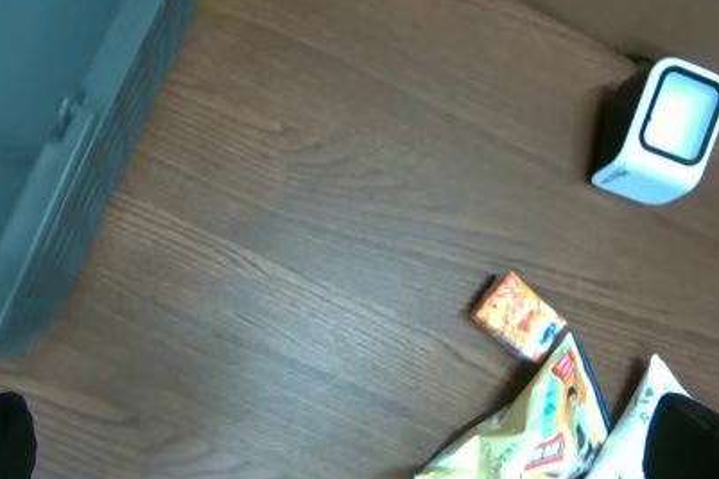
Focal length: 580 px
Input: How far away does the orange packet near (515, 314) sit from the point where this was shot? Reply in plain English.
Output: The depth of the orange packet near (515, 314) is 53 centimetres.
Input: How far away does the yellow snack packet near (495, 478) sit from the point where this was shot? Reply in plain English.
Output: The depth of the yellow snack packet near (495, 478) is 48 centimetres.
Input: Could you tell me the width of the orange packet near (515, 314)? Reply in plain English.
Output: The real width of the orange packet near (515, 314) is roughly 5 centimetres.
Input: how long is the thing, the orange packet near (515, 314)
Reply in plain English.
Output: Lengthwise, the orange packet near (515, 314) comes in at around 8 centimetres.
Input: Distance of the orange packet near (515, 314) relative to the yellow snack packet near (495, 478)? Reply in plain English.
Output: The distance from the yellow snack packet near (495, 478) to the orange packet near (515, 314) is 14 centimetres.
